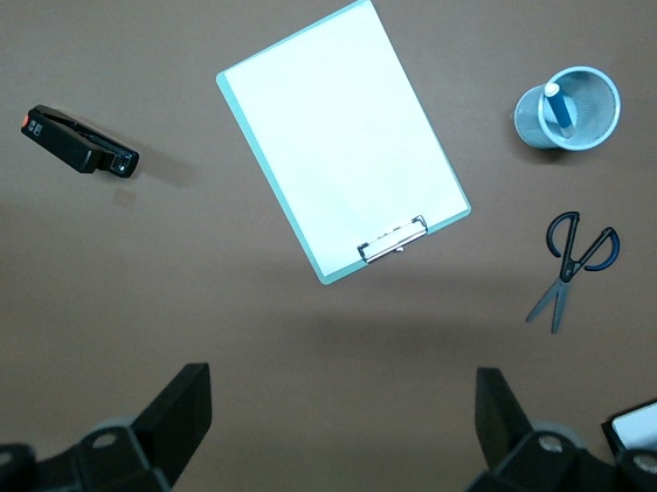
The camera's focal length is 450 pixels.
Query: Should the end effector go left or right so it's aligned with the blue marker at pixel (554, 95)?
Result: Right for the blue marker at pixel (554, 95).
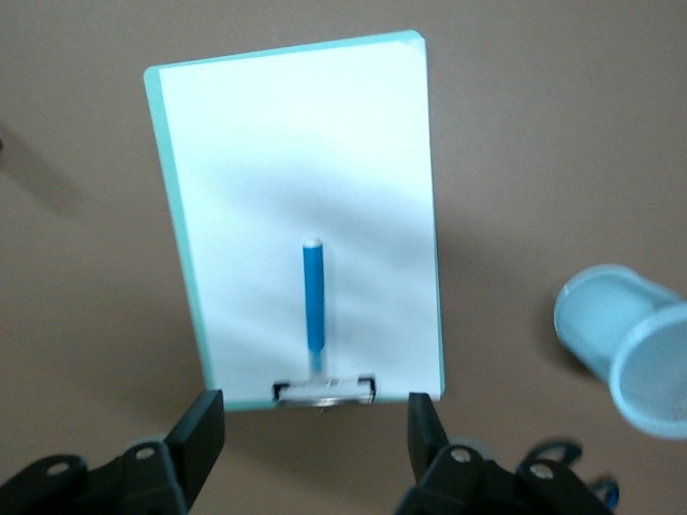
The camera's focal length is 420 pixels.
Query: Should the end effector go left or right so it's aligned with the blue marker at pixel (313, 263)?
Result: Left for the blue marker at pixel (313, 263).
